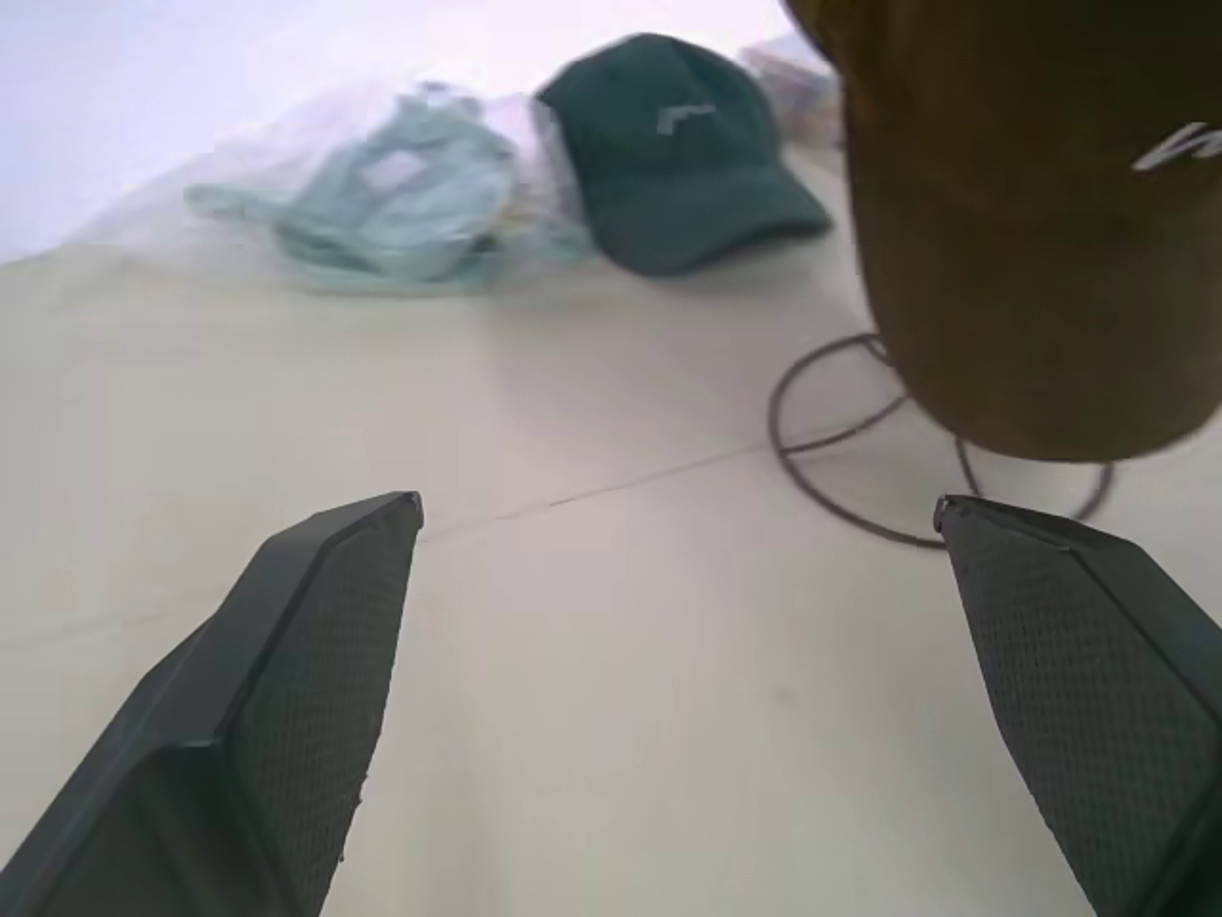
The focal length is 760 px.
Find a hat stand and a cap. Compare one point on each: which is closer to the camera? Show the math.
Hat stand: at (787, 453), depth: about 36.2 cm
Cap: at (673, 138), depth: about 49.8 cm
Depths: 36.2 < 49.8
Answer: hat stand
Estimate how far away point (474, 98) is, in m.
0.56
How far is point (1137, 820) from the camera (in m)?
0.06
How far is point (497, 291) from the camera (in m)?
0.49
